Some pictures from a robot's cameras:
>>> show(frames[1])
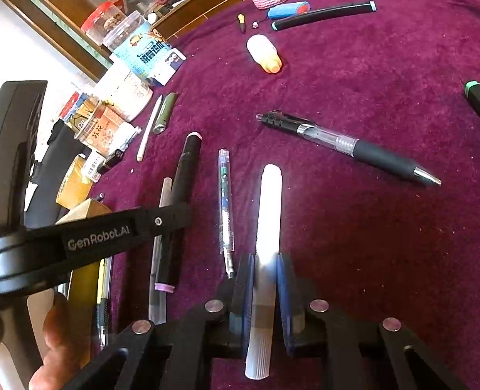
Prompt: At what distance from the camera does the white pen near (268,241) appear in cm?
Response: roughly 13 centimeters

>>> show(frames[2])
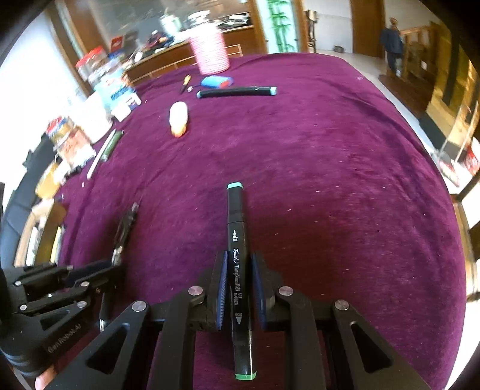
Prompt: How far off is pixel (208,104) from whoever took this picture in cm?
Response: roughly 28 centimeters

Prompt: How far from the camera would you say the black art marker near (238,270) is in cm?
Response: roughly 11 centimeters

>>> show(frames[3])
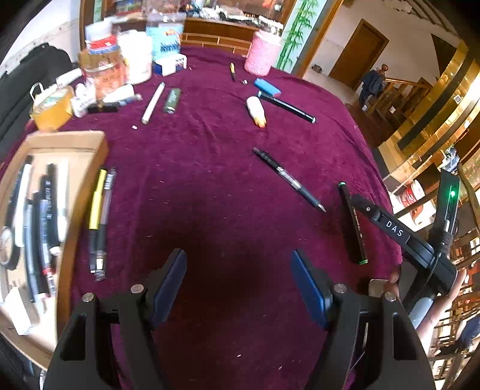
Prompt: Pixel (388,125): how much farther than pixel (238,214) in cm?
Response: roughly 187 centimeters

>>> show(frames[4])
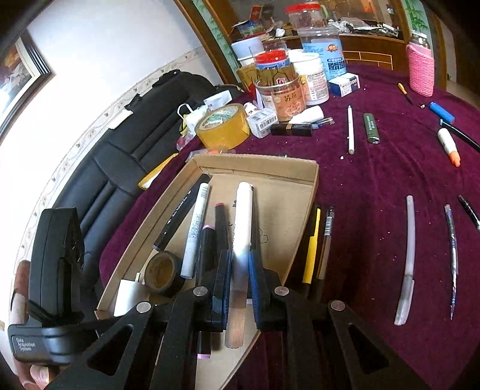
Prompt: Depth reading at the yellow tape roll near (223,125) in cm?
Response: roughly 31 centimeters

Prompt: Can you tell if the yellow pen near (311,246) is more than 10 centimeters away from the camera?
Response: yes

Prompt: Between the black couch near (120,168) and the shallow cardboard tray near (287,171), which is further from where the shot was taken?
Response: the black couch

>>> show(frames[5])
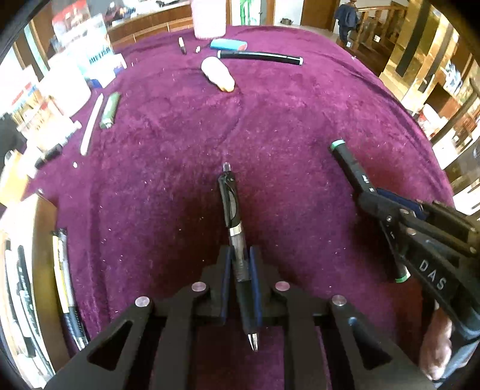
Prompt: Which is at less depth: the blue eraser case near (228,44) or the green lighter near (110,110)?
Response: the green lighter

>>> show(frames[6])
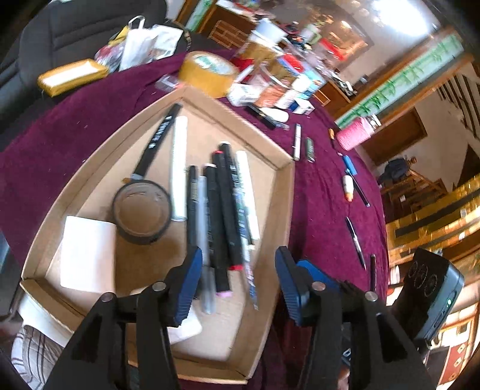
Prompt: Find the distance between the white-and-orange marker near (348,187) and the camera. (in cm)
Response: roughly 43 centimeters

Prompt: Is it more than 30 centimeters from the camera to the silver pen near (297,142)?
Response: yes

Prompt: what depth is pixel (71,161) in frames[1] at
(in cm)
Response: roughly 114 centimeters

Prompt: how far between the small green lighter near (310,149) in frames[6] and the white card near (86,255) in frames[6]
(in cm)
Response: roughly 44 centimeters

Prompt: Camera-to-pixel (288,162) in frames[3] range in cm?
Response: roughly 29 centimeters

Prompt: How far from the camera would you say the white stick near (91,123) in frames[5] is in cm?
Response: roughly 20 centimeters

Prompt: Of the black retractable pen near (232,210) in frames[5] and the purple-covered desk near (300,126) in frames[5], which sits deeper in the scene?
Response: the purple-covered desk

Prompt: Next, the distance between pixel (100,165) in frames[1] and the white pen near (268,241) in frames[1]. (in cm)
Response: roughly 37 centimeters

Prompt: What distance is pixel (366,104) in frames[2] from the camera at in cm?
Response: roughly 20 centimeters

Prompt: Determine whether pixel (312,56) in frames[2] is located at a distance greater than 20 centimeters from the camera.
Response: yes

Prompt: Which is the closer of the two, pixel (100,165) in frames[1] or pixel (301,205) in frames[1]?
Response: pixel (301,205) in frames[1]

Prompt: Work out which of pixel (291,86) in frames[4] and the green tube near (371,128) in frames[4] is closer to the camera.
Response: the green tube near (371,128) in frames[4]

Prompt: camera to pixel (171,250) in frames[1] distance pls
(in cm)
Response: roughly 17 centimeters

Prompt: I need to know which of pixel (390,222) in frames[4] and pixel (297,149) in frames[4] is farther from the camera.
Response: pixel (297,149) in frames[4]

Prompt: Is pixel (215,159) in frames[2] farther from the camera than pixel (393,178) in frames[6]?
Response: no

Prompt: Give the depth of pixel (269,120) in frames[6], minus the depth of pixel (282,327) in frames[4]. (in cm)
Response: 28 centimeters

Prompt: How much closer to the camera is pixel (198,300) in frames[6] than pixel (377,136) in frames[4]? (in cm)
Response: 5 centimeters

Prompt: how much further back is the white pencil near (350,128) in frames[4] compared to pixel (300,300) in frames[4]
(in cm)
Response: roughly 17 centimeters

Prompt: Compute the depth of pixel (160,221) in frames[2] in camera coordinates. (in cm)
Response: roughly 17 centimeters

